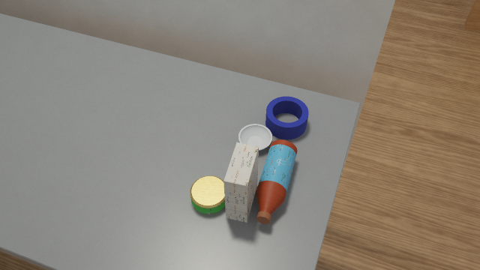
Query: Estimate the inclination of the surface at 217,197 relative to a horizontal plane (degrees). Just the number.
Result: 1
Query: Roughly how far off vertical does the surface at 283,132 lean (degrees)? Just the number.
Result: 0
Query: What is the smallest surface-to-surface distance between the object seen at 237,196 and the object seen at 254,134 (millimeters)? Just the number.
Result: 83
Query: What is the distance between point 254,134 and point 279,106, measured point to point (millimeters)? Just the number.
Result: 102
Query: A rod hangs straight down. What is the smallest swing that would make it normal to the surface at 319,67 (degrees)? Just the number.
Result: 90
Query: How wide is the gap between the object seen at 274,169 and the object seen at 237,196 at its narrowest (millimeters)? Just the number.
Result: 5
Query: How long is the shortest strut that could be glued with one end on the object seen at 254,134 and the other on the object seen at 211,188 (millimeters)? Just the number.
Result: 112
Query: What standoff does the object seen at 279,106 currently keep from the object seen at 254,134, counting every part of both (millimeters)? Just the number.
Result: 6
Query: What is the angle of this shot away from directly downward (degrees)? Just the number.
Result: 40
